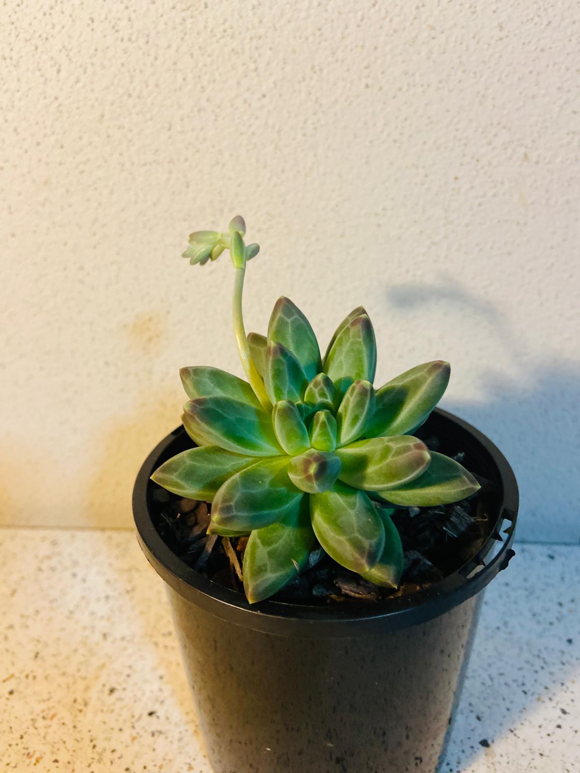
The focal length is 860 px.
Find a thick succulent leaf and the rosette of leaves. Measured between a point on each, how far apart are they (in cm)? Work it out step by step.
Thick succulent leaf: at (199, 471), depth ≈ 30.3 cm
Rosette of leaves: at (310, 443), depth ≈ 29.7 cm
Offset in the image plane ≈ 4.0 cm
Depth offset = 30.3 - 29.7 = 0.6 cm
Straight-line distance = √(offset in the image plane² + depth offset²) = √(4.0² + 0.6²) = 4.0 cm
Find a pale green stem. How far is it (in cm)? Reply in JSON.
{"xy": [244, 343], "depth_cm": 32.4}
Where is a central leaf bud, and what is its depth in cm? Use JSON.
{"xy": [314, 471], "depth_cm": 27.1}
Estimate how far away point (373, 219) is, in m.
0.403
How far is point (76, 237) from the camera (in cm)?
41.9
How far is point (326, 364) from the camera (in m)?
0.323
